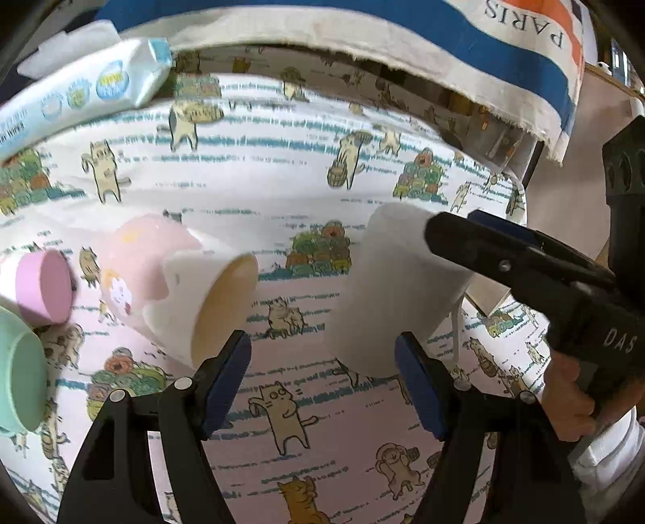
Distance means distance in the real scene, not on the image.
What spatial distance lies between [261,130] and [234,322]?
14.2 centimetres

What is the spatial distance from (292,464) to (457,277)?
145 mm

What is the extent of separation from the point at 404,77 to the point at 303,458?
0.55 metres

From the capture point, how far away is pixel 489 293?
25.2 cm

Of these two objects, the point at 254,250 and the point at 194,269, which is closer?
the point at 194,269

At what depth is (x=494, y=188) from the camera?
31.6 cm

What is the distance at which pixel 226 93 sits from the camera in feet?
0.60

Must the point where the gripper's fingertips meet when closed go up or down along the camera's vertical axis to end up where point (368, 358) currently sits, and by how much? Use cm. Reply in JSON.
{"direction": "down", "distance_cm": 2.9}

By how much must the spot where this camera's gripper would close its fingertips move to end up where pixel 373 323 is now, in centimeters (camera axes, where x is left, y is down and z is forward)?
(-3.3, -0.2, 1.6)

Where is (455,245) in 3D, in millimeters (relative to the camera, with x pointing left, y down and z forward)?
(-54, -10, 89)

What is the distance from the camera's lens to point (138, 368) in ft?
0.43

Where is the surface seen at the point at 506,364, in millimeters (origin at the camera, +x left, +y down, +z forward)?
(-210, 108, 208)

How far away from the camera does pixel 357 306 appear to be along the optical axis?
15.2 centimetres

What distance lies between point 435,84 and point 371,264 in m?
0.45

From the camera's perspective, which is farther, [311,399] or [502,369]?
[502,369]

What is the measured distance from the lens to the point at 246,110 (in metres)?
0.14

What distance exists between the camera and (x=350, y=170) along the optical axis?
20.4 cm

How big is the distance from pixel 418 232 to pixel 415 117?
0.937ft

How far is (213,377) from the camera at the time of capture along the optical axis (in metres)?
0.08

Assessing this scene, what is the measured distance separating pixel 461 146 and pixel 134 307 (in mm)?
443

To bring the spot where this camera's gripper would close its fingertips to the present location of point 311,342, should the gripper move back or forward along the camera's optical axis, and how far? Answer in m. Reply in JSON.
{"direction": "forward", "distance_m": 0.060}

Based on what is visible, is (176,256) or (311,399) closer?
(176,256)

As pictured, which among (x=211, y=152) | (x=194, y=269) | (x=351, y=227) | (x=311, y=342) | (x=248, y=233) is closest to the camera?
(x=194, y=269)

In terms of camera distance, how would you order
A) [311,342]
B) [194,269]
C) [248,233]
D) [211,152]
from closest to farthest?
[194,269] → [211,152] → [311,342] → [248,233]

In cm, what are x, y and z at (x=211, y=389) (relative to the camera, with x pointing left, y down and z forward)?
(3.8, 4.2, 7.2)

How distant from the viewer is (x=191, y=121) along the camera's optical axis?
0.419 feet

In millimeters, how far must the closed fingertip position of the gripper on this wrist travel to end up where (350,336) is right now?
41
